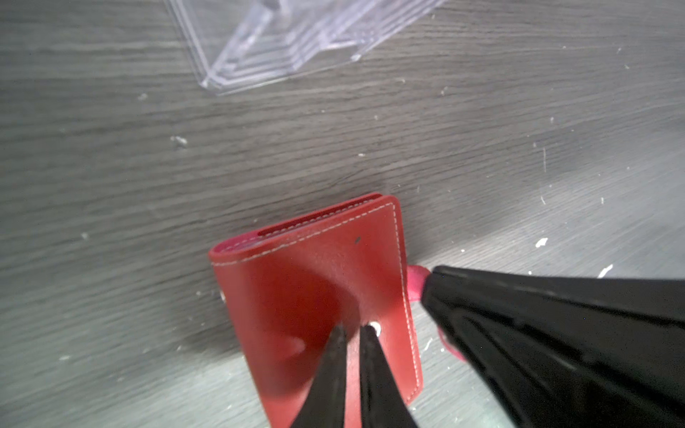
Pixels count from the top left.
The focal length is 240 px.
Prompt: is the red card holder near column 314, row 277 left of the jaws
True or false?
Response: true

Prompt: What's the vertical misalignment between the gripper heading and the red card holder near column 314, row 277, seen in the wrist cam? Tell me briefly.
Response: Looks like 1 in up.

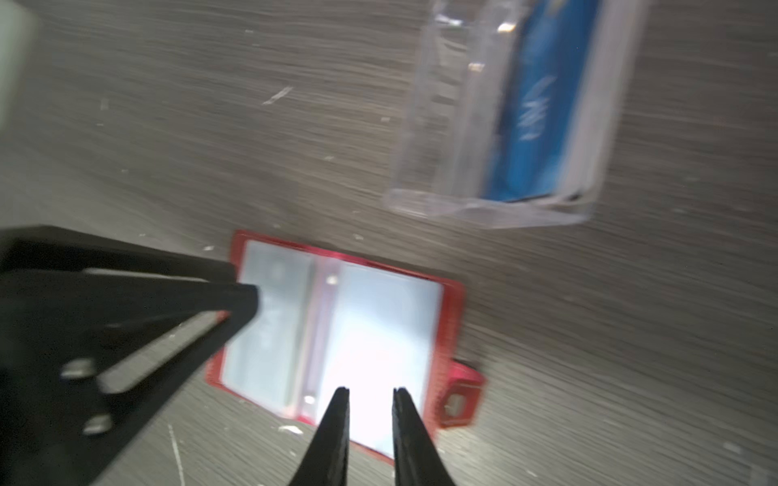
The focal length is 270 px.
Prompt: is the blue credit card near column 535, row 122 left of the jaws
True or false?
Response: false

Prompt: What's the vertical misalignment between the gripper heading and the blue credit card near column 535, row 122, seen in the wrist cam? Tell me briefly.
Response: Looks like 3 in up.

